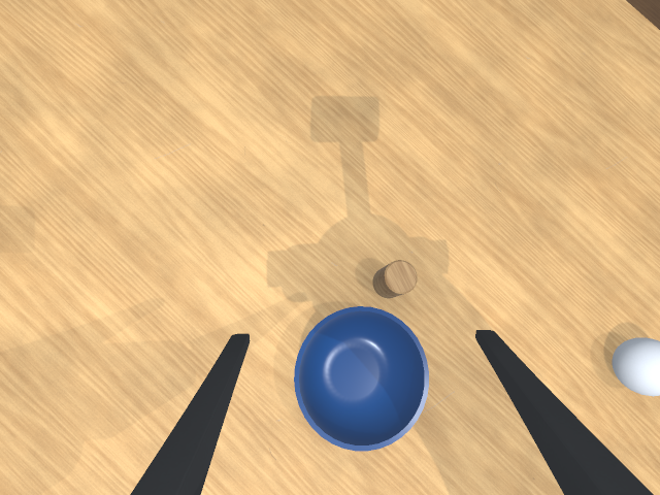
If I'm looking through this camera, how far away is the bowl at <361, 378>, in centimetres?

27 cm

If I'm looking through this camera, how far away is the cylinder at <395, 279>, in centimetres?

26 cm

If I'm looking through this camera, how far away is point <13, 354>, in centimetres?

25 cm

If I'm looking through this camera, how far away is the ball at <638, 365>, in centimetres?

28 cm

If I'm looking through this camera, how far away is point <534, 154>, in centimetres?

34 cm

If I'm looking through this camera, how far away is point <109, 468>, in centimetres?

24 cm

